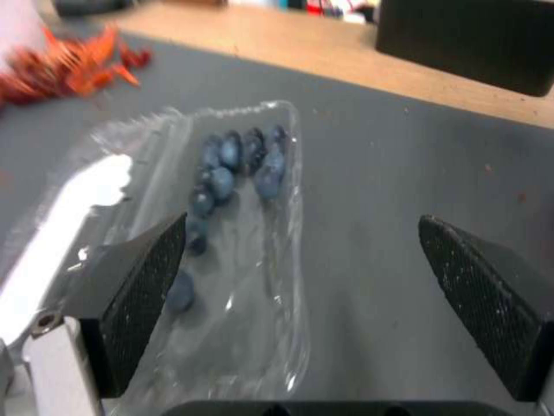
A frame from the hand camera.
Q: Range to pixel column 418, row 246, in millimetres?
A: ~205 mm.
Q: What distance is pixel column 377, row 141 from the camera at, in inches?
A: ~11.4 in.
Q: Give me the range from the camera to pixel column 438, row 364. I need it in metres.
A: ~0.155 m.
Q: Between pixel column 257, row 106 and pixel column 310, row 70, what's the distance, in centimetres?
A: ~11.0 cm.
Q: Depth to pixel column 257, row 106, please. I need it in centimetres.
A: ~33.6 cm.
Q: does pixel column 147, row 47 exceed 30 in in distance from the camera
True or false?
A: False.
